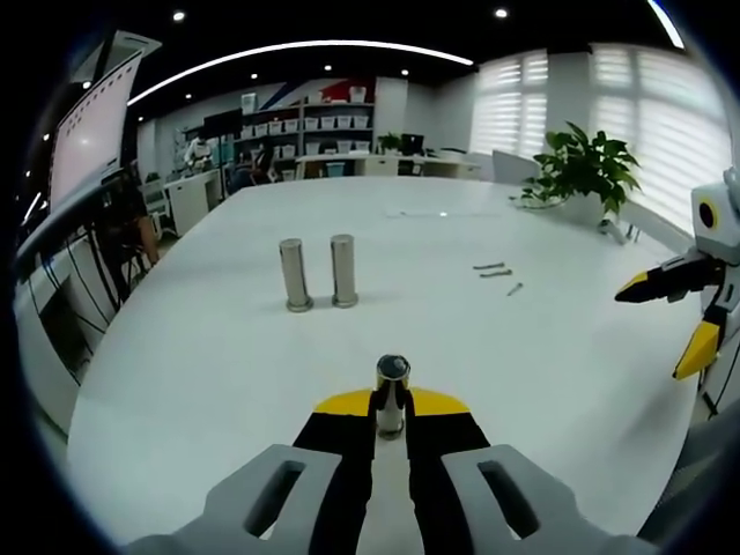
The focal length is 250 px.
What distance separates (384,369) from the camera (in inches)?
3.91

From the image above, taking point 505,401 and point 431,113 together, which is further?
point 431,113

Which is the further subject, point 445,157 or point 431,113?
point 431,113

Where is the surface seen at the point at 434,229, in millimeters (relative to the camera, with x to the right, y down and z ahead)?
(84, -94, 419)

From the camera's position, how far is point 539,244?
16.01 inches

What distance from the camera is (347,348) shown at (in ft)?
0.600

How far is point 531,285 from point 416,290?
0.508ft

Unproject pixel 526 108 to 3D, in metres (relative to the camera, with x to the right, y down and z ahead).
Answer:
(1.838, -2.297, 2.204)

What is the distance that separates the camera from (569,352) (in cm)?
17.6

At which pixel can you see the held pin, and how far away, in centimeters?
(392, 387), 9.9 centimeters

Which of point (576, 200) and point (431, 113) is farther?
point (431, 113)

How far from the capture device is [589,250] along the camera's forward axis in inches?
16.60

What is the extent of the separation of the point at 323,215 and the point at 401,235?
18.0cm

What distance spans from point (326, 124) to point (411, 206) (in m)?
4.761

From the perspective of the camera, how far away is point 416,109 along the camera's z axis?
435.5cm

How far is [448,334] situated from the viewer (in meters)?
0.200

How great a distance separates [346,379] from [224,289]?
0.188 metres

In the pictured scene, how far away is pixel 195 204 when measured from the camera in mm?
2308
